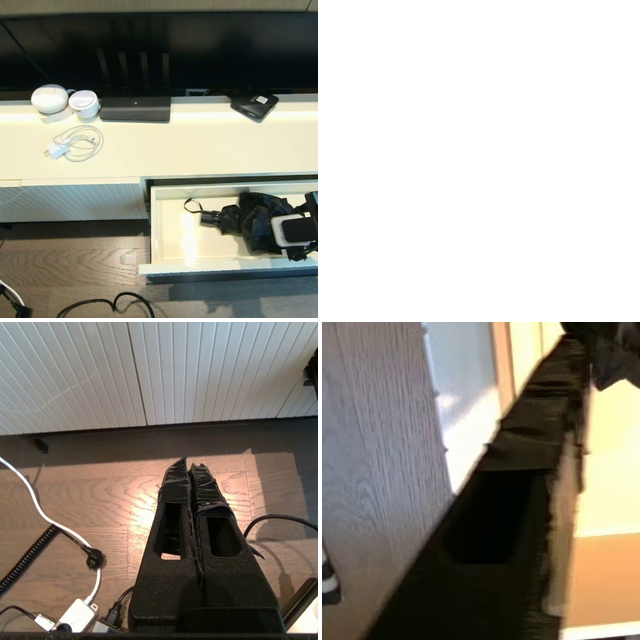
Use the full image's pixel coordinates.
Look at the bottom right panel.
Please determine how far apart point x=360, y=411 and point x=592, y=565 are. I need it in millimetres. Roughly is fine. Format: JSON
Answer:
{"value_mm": 393}
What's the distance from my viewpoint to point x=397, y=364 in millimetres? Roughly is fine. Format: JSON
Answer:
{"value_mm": 684}
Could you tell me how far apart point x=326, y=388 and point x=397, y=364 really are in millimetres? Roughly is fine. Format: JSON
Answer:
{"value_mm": 74}
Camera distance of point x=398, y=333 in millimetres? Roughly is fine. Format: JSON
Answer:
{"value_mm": 660}
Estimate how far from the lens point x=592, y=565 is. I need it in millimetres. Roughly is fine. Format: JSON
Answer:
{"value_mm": 401}
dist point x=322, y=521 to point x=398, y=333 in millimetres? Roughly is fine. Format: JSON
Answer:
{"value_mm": 267}
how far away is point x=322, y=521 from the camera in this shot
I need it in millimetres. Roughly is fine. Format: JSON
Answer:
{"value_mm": 829}
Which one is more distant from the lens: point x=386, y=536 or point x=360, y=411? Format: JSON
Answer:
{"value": "point x=386, y=536"}
